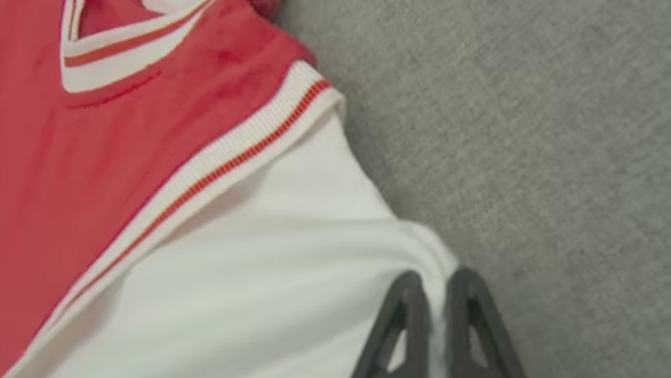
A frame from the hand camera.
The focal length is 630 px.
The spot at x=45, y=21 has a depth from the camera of 241 mm.
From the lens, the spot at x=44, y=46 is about 234 mm away.
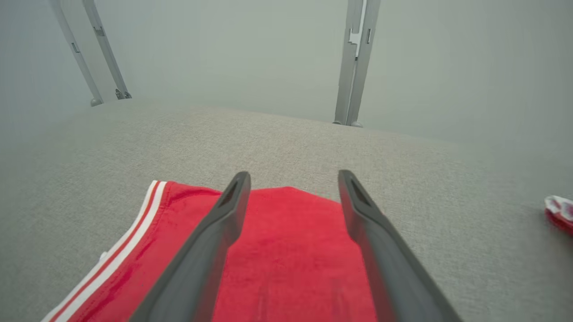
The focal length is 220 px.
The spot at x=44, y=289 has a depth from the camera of 175 mm.
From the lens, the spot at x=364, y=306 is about 153 mm away.
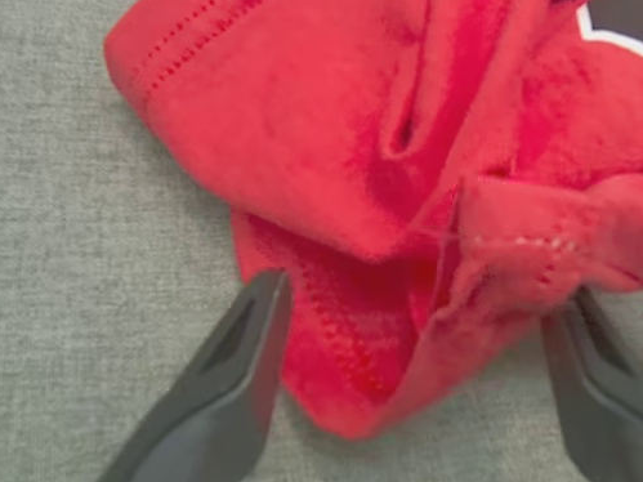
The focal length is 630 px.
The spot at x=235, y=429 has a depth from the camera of 81 mm.
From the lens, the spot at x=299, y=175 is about 120 mm away.
